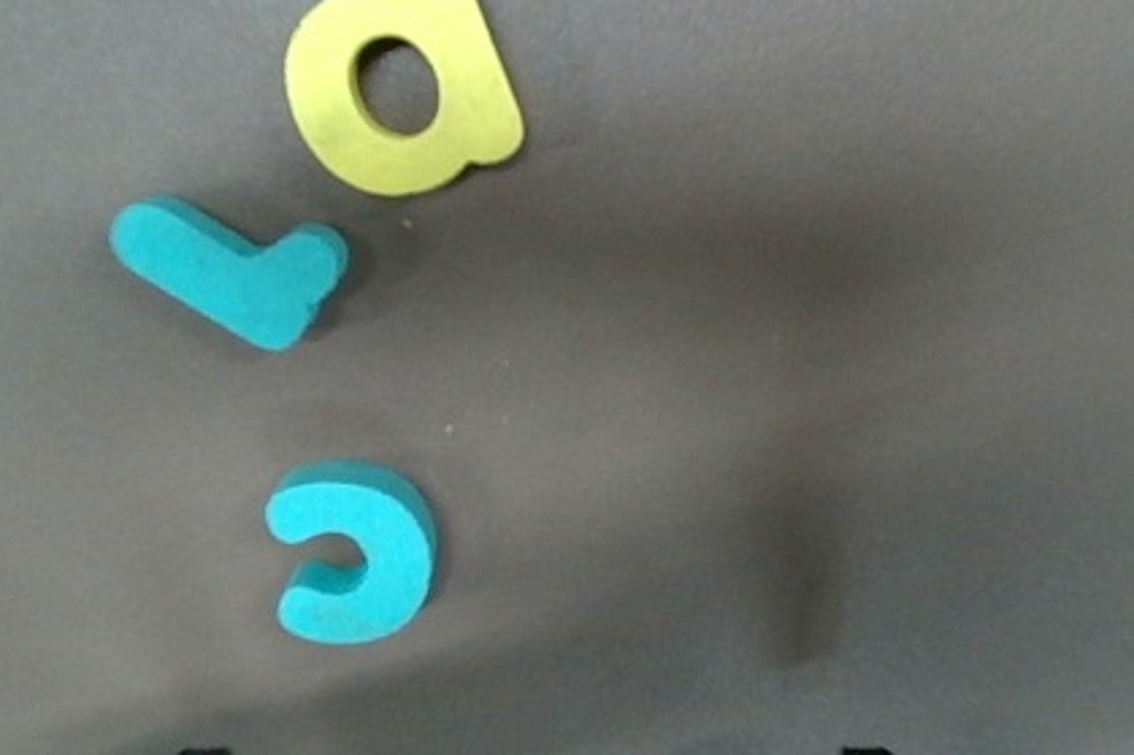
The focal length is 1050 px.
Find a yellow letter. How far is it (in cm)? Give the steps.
Position in the image: (428, 12)
Endpoints: (299, 124), (493, 48)
Size in the image = √((493 − 299)² + (124 − 48)²) = 208 px
Actual size ≈ 2.5 cm
Depth = focal length × actual size ÷ size in the image = 1050 × 2.5 ÷ 208 = 12.6 cm
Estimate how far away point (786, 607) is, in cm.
15.4
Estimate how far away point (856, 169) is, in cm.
13.5
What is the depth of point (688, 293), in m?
0.139
